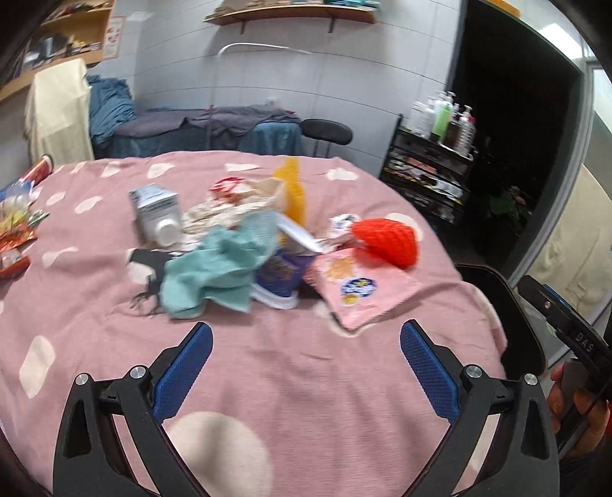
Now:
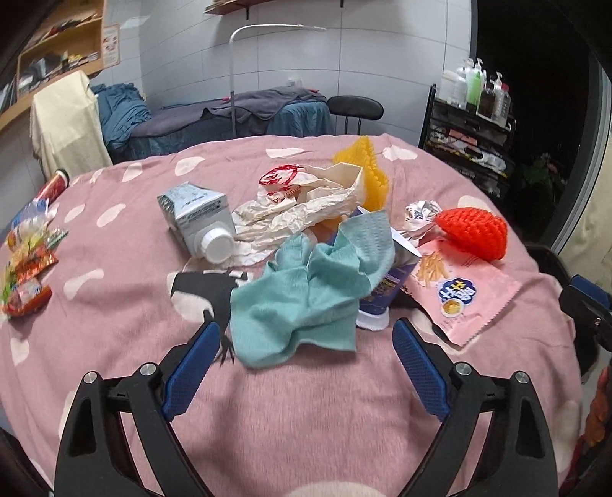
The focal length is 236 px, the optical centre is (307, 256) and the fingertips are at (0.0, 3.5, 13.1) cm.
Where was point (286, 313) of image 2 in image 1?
[200, 277]
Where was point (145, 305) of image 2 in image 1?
[107, 272]
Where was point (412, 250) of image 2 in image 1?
[308, 245]
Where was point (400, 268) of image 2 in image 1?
[294, 257]
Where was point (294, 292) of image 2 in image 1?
[209, 265]
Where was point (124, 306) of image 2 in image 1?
[91, 272]
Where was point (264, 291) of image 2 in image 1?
[190, 263]
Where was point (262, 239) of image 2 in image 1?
[201, 232]
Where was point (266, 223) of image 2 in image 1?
[207, 220]
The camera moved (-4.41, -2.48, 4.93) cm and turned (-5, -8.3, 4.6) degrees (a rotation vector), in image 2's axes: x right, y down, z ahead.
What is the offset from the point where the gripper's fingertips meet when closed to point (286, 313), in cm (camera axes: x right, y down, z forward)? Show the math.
Same point in image 1: (200, 277)
Lens distortion: small
With the camera's turn undone = (200, 277) rotated by (5, 8.3, -4.6) degrees = (240, 262)
Shift in y = 262 − 313 = -51 px
Pixels from centre = 262 − 256 = 6 px
Depth = (focal length × move down − pixels from centre × move ahead) / shift = (236 × (-2.48) − 6 × 4.93) / (-51) = (-585.28 − 29.58) / (-51) = -614.86 / (-51) = 12.1 cm
Right of the camera = (x − centre x) × depth / focal length = (286 − 307) × 12.1 / 236 = -1.1 cm
Down from the camera = (y − centre y) × depth / focal length = (313 − 256) × 12.1 / 236 = 2.9 cm
Offset = (right, down, depth) − fingertips = (-1.1, 2.9, 12.1) − (0.0, 3.5, 13.1) = (-1.1, -0.6, -1.0) cm
Between the fingers? yes
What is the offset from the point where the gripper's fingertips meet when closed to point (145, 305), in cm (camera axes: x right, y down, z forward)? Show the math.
Same point in image 1: (107, 272)
Lens distortion: large, but it mostly cancels out here
With the camera's turn undone = (107, 272) rotated by (5, 8.3, -4.6) degrees = (161, 264)
Shift in y = 264 − 305 = -41 px
Pixels from centre = 264 − 256 = 8 px
Depth = (focal length × move down − pixels from centre × move ahead) / shift = (236 × (-2.48) − 8 × 4.93) / (-41) = (-585.28 − 39.44) / (-41) = -624.72 / (-41) = 15.2 cm
Right of the camera ≈ -12.9 cm
Down from the camera ≈ 3.9 cm
Offset = (right, down, depth) − fingertips = (-12.9, 3.9, 15.2) − (0.0, 3.5, 13.1) = (-12.9, 0.4, 2.1) cm
Between the fingers? no
